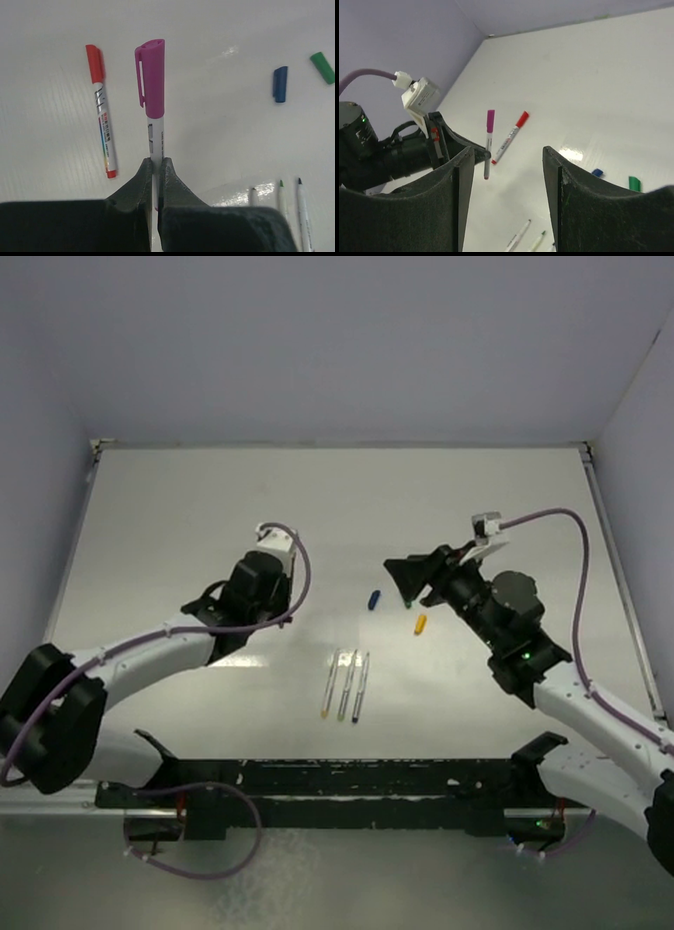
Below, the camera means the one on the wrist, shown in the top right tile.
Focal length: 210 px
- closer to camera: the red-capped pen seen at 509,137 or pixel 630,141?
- Pixel 630,141
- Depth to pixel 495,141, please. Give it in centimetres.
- About 49.8 centimetres
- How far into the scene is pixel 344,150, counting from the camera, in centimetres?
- About 22.7 centimetres
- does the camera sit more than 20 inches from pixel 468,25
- Yes
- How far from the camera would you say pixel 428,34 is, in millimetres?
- About 720 millimetres
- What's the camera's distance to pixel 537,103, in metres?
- About 0.488 metres
